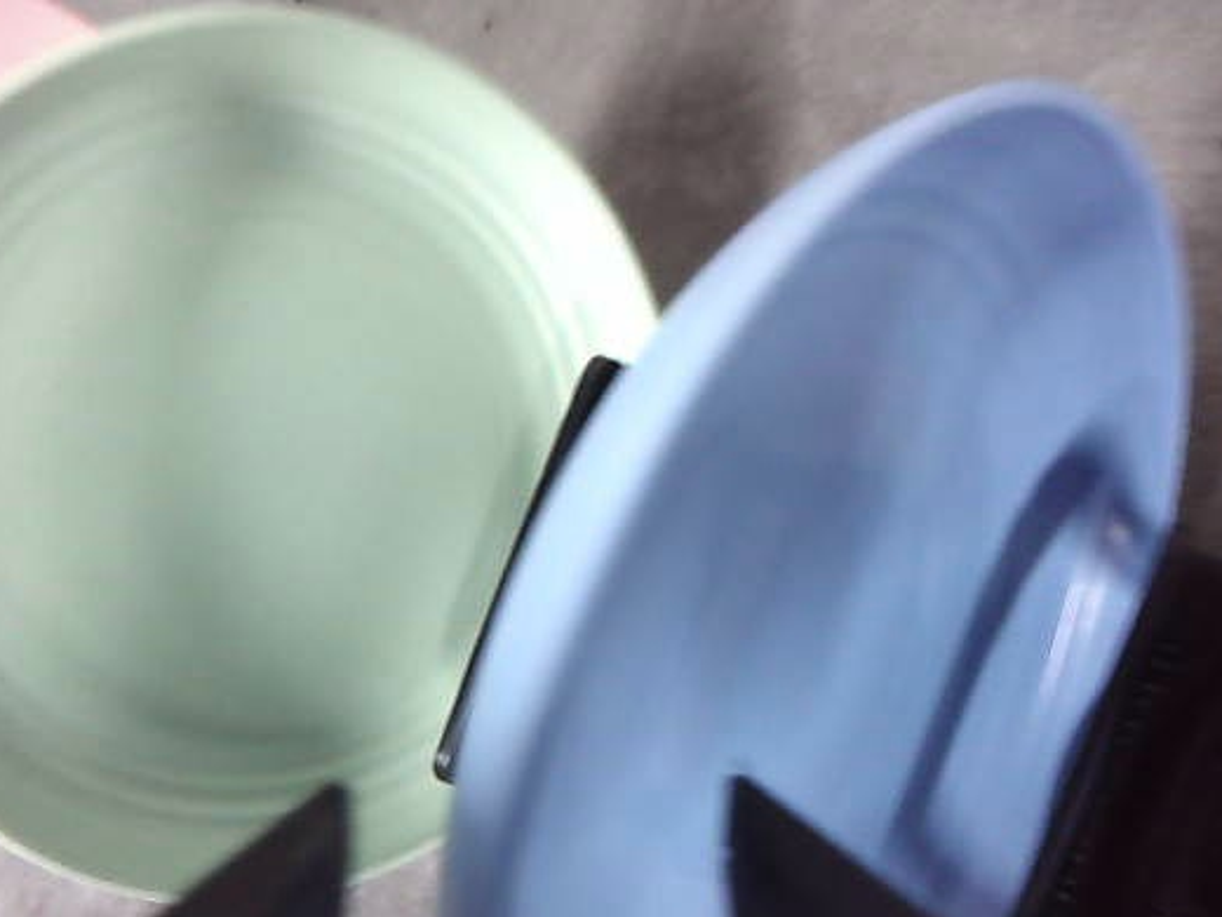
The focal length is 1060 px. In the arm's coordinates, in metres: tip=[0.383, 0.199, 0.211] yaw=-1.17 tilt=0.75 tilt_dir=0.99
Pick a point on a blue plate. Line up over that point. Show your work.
Blue plate: pixel (837, 558)
Going straight down, the gripper lands at: (539, 815)
Error right in the image: about 0.023 m
Error up in the image: about 0.042 m
Image right, in the arm's axes = (cos(yaw), sin(yaw)) = (cos(-1.17), sin(-1.17)) = (0.390, -0.921)
Image up, in the arm's axes = (-sin(yaw), cos(yaw)) = (0.921, 0.390)
Move = error right * image right + error up * image up = 0.023 * (0.390, -0.921) + 0.042 * (0.921, 0.390) = (0.048, -0.005) m
New position = tip + move = (0.383, 0.199) + (0.048, -0.005) = (0.431, 0.194) m
Length of the move = sqrt(0.048^2 + (-0.005)^2) = 0.048 m
Already lined up (within 0.02 m)? 0.048 >= 0.02, so no
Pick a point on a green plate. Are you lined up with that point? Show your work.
Green plate: pixel (196, 358)
Going straight down, the gripper lands at: (539, 815)
Error right in the image: about -0.115 m
Error up in the image: about 0.101 m
Image right, in the arm's axes = (cos(yaw), sin(yaw)) = (cos(-1.17), sin(-1.17)) = (0.390, -0.921)
Image up, in the arm's axes = (-sin(yaw), cos(yaw)) = (0.921, 0.390)
Move = error right * image right + error up * image up = -0.115 * (0.390, -0.921) + 0.101 * (0.921, 0.390) = (0.048, 0.145) m
New position = tip + move = (0.383, 0.199) + (0.048, 0.145) = (0.431, 0.344) m
Length of the move = sqrt(0.048^2 + 0.145^2) = 0.153 m
Lined up (within 0.02 m)? 0.153 >= 0.02, so no
